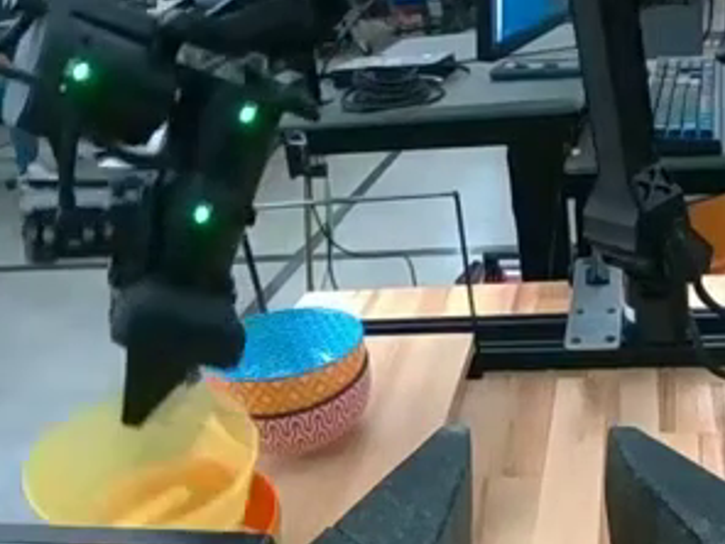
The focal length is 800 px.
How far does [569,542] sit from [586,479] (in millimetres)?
66

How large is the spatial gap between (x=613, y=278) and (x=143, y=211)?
532 mm

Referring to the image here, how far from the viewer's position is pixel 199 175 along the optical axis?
0.431 meters

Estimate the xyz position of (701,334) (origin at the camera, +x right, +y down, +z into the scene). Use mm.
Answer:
(309, 56, 688)

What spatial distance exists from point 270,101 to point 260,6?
0.156 ft

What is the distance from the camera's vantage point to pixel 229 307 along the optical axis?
1.407 feet

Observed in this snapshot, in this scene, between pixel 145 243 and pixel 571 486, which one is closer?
pixel 145 243

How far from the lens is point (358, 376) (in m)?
0.590

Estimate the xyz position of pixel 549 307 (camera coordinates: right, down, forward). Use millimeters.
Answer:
(193, 36, 797)

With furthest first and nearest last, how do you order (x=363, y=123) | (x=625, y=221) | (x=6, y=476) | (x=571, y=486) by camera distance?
(x=6, y=476), (x=363, y=123), (x=625, y=221), (x=571, y=486)

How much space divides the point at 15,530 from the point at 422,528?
335 millimetres

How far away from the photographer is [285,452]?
0.589m

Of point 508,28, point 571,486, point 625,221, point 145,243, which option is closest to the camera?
point 145,243

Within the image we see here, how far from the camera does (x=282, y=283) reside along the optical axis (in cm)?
321.1

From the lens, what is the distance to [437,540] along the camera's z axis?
0.070 m

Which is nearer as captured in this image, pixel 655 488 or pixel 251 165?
pixel 655 488

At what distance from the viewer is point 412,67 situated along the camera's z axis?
121.6cm

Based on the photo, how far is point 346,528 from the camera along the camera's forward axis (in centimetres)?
7.4

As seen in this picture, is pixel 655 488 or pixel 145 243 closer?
pixel 655 488

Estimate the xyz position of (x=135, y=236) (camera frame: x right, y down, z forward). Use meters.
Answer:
(-0.113, -0.017, 0.423)

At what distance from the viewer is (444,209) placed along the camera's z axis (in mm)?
3552

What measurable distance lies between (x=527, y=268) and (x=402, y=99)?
0.982ft

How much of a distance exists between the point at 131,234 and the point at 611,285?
52.1cm
